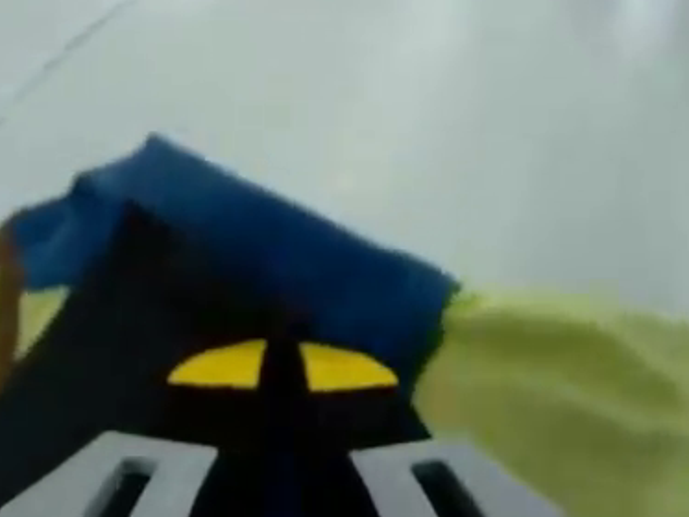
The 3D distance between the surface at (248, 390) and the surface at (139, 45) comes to 25 centimetres.
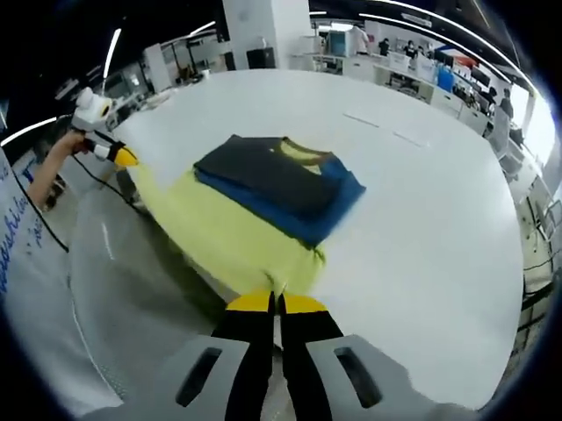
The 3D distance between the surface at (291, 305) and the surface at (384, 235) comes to 22 centimetres.
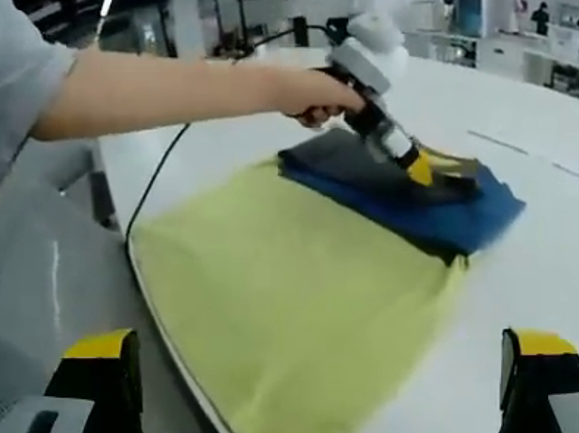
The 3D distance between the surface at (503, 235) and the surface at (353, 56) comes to 25 centimetres.
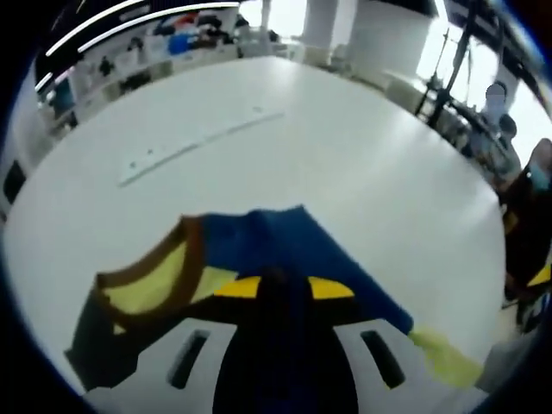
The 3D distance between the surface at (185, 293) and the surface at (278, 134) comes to 23 centimetres.
